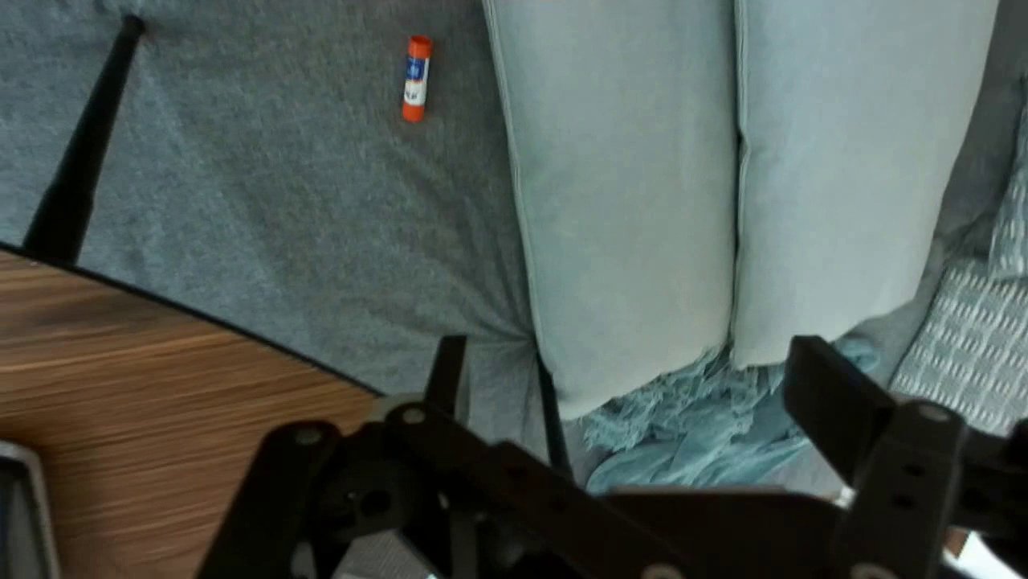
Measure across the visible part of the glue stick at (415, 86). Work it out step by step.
Physical size ≈ 11.1 cm
Edges: (412, 122), (421, 35)
Size in the image = √((421 − 412)² + (122 − 35)²) = 87 px
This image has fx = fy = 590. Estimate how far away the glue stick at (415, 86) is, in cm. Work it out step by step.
Depth = focal length × physical size ÷ size in the image = 590 × 11.1 ÷ 87 = 75.3 cm
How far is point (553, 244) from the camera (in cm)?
77.7
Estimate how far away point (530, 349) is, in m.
1.024
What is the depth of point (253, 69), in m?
0.707
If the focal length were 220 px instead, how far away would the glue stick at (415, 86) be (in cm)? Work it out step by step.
Depth = focal length × physical size ÷ size in the image = 220 × 11.1 ÷ 87 = 28.1 cm
